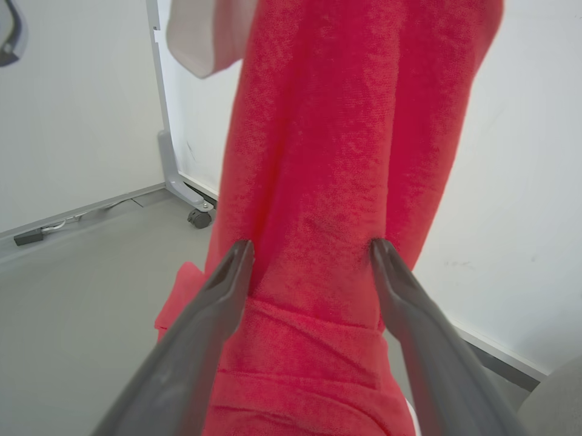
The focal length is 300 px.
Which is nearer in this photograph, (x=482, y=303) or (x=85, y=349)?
(x=482, y=303)

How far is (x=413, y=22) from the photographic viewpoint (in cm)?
10.1

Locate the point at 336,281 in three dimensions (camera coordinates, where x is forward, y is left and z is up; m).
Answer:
(0.121, -0.019, -0.026)

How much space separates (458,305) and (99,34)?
98.1 centimetres

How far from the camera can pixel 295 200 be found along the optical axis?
0.122 metres

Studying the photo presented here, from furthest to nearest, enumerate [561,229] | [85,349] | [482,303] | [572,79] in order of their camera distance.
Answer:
1. [85,349]
2. [482,303]
3. [561,229]
4. [572,79]

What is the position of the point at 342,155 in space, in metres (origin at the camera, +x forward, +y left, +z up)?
(0.115, -0.020, 0.024)

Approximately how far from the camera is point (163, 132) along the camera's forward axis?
3.028 feet

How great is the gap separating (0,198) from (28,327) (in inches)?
11.85

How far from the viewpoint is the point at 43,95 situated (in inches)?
27.44

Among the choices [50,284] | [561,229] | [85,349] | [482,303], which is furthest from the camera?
[50,284]

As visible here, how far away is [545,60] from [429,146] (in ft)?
1.337

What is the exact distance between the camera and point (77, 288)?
741mm

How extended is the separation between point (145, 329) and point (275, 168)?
0.663 m

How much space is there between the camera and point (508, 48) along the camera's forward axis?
0.382m

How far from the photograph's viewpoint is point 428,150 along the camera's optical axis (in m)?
0.120

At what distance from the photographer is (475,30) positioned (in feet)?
0.319

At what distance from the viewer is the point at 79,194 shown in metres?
0.830

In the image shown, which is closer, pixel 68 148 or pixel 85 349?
pixel 85 349

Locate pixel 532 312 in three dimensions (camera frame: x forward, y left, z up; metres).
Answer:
(0.462, -0.426, -0.166)

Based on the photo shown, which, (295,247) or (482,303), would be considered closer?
(295,247)

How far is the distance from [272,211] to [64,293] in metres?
0.811

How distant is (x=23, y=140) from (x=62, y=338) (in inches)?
17.27
